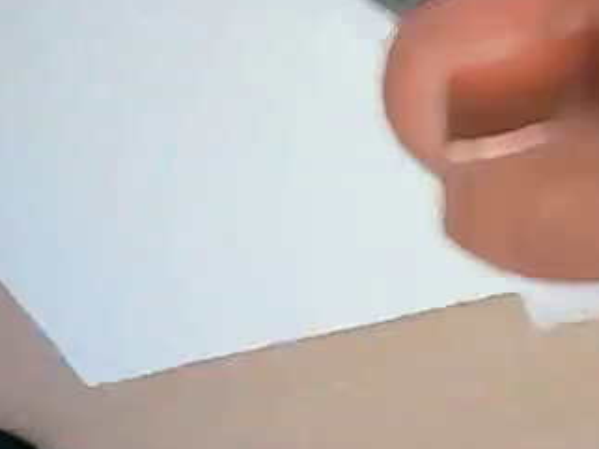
What distance separates point (176, 408) from the camera?
a) 19.1 inches
b) 11.8 inches
b) 11.8 inches
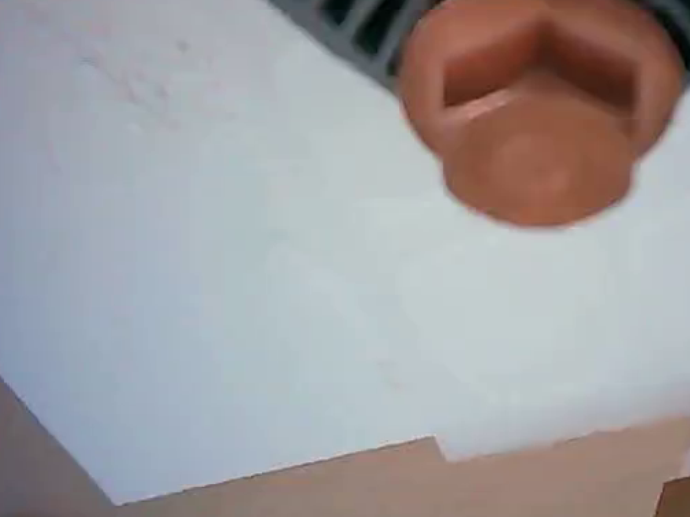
What distance separates point (106, 266) from the camera?
a) 15.7 inches
b) 8.3 inches
b) 8.3 inches
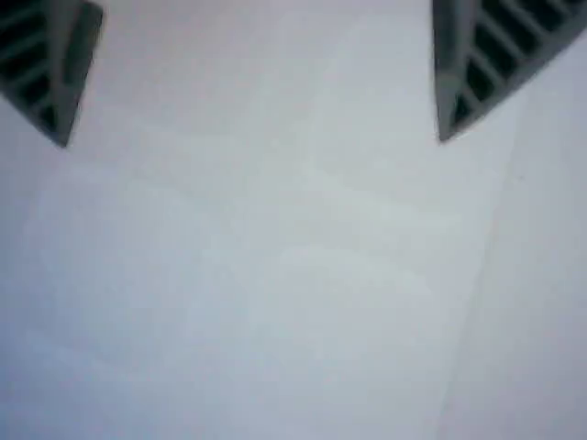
What distance separates point (342, 310) from the camera?
a) 9.8 inches
b) 4.8 inches
c) 20.2 inches
a) 9.8 inches
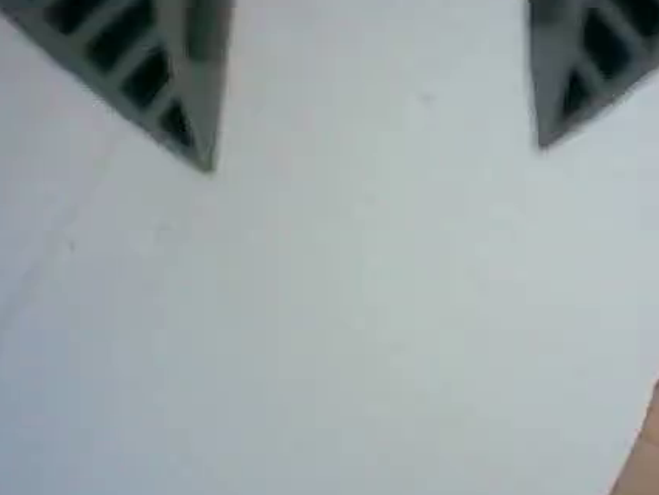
What distance separates point (460, 88) from the camera?
a) 9.5 inches
b) 32.3 inches
c) 59.6 inches
d) 17.5 inches
a) 9.5 inches
